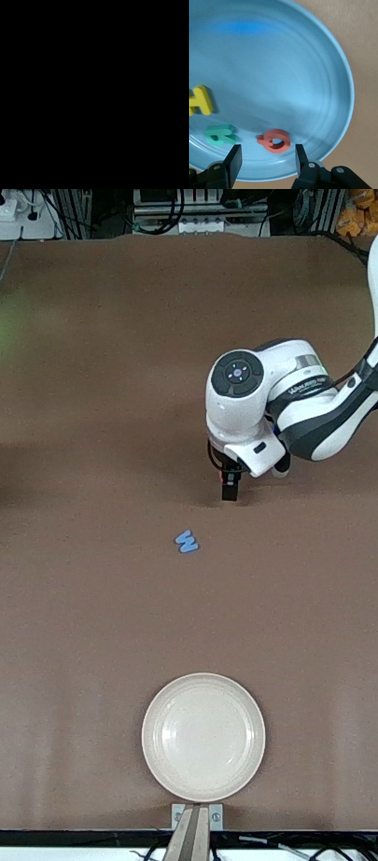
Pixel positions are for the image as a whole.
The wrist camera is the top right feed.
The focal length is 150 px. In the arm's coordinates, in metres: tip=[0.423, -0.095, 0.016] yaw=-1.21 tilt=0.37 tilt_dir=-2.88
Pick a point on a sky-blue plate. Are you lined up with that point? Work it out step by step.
Sky-blue plate: pixel (330, 51)
Where the gripper would land: (269, 142)
Error right in the image ≈ 0.051 m
Error up in the image ≈ 0.105 m
Image right, in the arm's axes = (cos(yaw), sin(yaw)) = (cos(-1.21), sin(-1.21)) = (0.353, -0.936)
Image up, in the arm's axes = (-sin(yaw), cos(yaw)) = (0.936, 0.353)
Move = error right × image right + error up × image up = 0.051 × (0.353, -0.936) + 0.105 × (0.936, 0.353) = (0.116, -0.011) m
Target = tip + move = (0.423, -0.095) + (0.116, -0.011) = (0.539, -0.106) m
Distance to move = √(0.116² + (-0.011)²) = 0.117 m
Lined up (within 0.02 m)? 0.117 ≥ 0.02, so no
